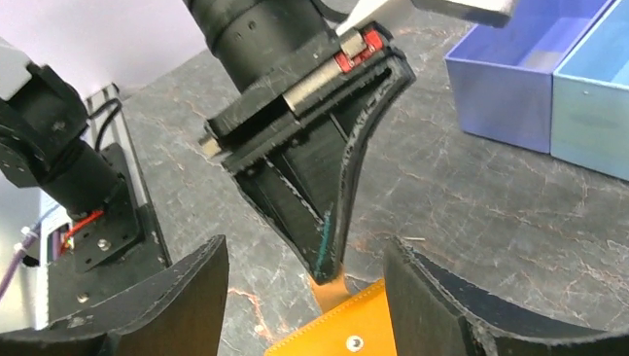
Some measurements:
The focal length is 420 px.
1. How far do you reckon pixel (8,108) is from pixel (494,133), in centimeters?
Close to 38.4 cm.
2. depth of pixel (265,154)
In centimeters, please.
Depth: 20.6 cm.
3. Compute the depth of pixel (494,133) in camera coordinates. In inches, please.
Around 12.5 in.
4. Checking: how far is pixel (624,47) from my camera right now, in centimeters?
Looks like 30.0 cm.
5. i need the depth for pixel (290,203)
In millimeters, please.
That's 222 mm.
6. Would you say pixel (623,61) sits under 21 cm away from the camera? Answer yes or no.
no
